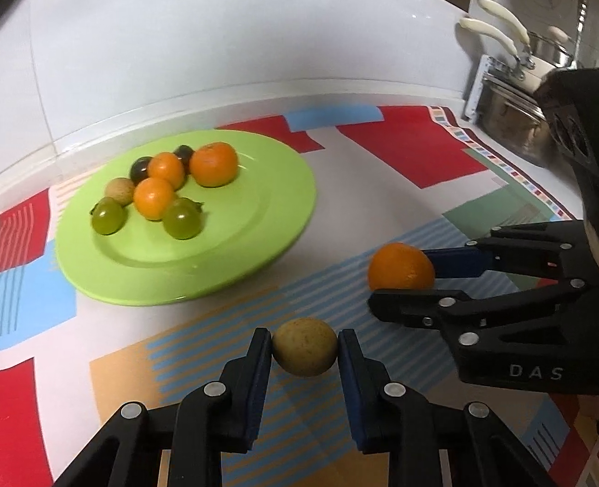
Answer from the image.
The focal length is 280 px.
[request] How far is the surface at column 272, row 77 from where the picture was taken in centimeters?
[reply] 30.9 centimeters
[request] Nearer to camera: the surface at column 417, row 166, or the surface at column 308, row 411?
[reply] The surface at column 308, row 411
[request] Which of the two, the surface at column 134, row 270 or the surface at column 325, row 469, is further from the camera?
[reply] The surface at column 134, row 270
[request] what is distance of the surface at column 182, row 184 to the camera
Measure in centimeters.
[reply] 22.9 centimeters
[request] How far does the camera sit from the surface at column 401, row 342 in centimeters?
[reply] 14.8 centimeters
